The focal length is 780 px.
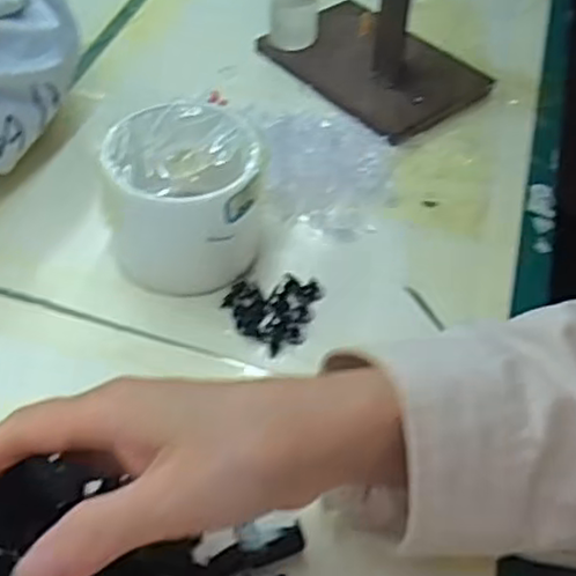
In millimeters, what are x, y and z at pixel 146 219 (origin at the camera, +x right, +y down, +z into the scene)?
(-72, -35, 390)

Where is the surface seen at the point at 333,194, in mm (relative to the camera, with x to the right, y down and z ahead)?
(27, -58, 488)

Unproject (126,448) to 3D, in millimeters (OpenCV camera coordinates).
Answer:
(-57, 55, 276)

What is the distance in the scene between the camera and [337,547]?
0.342 metres

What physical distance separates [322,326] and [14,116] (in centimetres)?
22.0

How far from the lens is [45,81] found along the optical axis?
459mm

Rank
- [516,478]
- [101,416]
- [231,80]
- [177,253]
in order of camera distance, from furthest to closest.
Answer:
[231,80] > [177,253] > [516,478] > [101,416]

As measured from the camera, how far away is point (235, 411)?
0.276 m

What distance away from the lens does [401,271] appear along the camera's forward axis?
0.456 meters

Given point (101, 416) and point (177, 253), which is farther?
point (177, 253)

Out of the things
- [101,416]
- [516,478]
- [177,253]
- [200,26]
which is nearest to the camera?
[101,416]

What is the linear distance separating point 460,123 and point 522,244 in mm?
110

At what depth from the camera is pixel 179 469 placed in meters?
0.264

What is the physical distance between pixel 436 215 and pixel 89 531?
30.0 cm

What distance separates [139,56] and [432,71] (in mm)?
225

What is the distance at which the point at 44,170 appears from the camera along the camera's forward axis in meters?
0.502

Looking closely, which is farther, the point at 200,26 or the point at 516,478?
the point at 200,26

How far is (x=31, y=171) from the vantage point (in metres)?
0.497

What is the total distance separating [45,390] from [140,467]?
0.140 m

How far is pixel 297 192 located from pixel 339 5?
9.17 inches

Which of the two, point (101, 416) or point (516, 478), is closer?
point (101, 416)

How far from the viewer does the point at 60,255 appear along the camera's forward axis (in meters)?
0.450

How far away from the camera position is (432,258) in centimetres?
46.6
